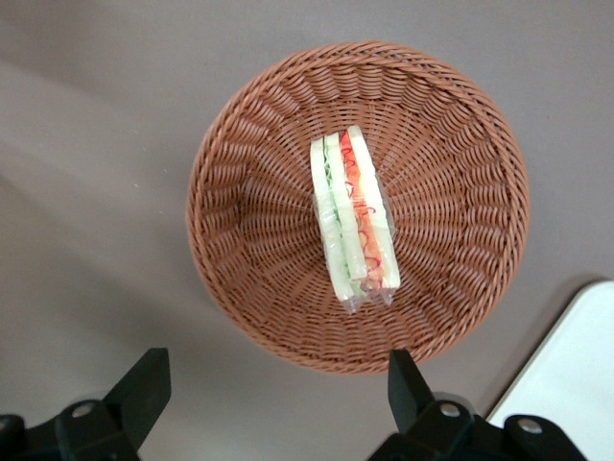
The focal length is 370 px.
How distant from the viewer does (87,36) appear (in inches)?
13.75

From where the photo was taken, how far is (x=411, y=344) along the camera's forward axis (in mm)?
353

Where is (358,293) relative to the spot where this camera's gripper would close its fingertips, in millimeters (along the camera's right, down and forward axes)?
(46, -13, 93)

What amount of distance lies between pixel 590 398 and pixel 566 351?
0.216 ft

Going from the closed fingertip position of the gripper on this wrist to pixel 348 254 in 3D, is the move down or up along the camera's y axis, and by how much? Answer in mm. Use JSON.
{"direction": "up", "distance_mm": 39}

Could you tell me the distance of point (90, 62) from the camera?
1.164 ft

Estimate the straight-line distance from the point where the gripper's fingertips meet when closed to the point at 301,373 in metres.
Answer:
0.281

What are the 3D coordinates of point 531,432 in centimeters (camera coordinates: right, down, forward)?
(5.5, 4.9, 9.2)

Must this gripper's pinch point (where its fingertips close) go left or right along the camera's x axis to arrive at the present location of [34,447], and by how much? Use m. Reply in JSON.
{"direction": "left", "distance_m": 0.060}

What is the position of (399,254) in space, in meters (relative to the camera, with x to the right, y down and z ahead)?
(0.088, 0.019, 0.366)

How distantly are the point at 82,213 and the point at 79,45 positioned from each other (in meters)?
0.164

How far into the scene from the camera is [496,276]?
0.319 meters

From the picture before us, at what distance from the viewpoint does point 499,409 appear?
41.6 cm

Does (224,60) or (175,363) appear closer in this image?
(224,60)

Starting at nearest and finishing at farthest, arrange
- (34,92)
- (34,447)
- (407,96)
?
(34,447) → (407,96) → (34,92)

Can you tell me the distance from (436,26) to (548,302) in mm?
294

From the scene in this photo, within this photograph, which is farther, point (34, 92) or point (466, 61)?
point (34, 92)

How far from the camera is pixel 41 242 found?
40.5 cm

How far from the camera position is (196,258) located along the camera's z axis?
0.341 meters

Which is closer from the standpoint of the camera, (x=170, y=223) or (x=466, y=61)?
(x=466, y=61)

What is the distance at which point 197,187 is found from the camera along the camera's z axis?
1.060ft

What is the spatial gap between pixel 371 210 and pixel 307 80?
124 millimetres

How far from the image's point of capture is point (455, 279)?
356 millimetres

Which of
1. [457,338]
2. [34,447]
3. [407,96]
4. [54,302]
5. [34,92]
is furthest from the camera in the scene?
[54,302]

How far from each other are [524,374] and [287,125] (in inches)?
14.27

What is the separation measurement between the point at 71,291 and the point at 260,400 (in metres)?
0.249

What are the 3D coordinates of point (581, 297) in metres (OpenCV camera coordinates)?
(0.275, 0.062, 0.373)
